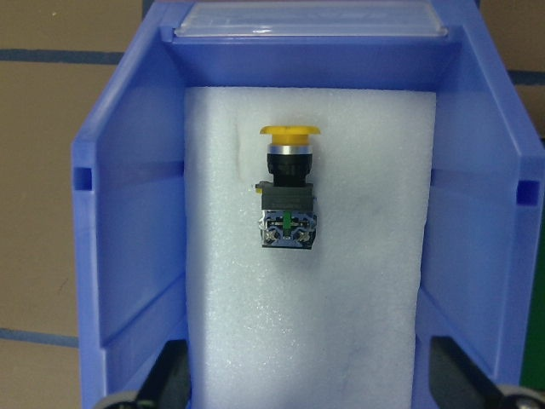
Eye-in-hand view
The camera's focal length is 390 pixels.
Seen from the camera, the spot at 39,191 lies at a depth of 328 millimetres.
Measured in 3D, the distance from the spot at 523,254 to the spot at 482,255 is 24 millimetres.
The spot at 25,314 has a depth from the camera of 344 millimetres.
